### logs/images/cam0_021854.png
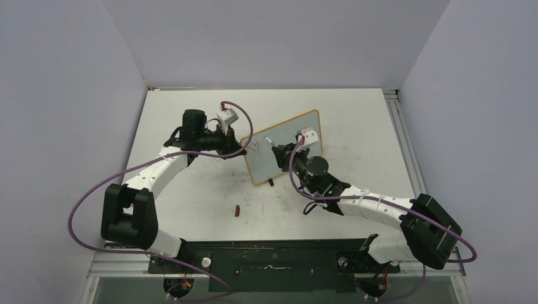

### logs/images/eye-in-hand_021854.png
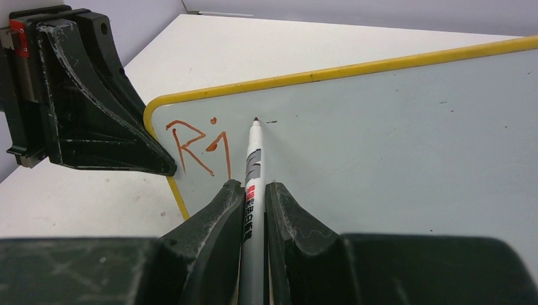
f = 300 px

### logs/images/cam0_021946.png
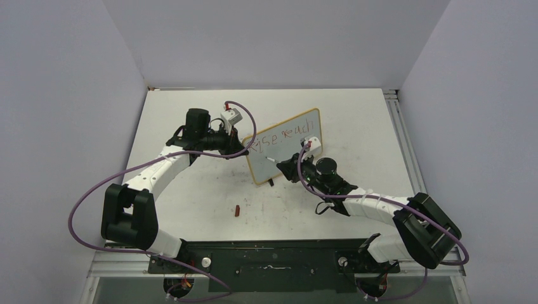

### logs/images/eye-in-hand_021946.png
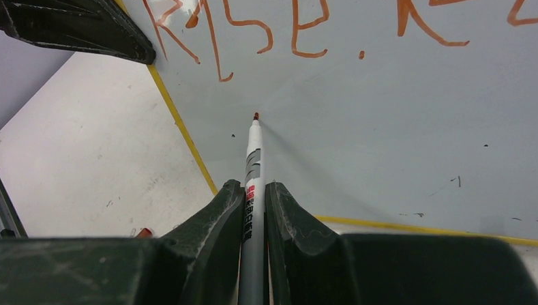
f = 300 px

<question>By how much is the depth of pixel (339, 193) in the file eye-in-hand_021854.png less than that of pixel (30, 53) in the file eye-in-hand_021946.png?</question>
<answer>31.4 centimetres</answer>
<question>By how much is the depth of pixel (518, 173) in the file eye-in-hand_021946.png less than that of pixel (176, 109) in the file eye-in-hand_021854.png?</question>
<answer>4.6 centimetres</answer>
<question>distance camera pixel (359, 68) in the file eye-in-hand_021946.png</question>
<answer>15.4 centimetres</answer>
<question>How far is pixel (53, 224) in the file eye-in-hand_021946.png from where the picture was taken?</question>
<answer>38.0 centimetres</answer>
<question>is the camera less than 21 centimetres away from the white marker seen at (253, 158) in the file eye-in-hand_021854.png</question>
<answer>yes</answer>
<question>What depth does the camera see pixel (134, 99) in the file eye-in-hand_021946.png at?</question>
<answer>44.0 centimetres</answer>
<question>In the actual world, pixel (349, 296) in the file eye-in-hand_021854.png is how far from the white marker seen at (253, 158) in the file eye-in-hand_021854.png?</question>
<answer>12.8 centimetres</answer>
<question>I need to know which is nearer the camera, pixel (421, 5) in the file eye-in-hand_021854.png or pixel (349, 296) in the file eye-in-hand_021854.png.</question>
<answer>pixel (349, 296) in the file eye-in-hand_021854.png</answer>
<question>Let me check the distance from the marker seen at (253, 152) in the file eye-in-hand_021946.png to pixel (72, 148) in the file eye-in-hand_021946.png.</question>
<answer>40.2 centimetres</answer>
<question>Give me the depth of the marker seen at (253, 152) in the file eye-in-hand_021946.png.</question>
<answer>16.2 centimetres</answer>
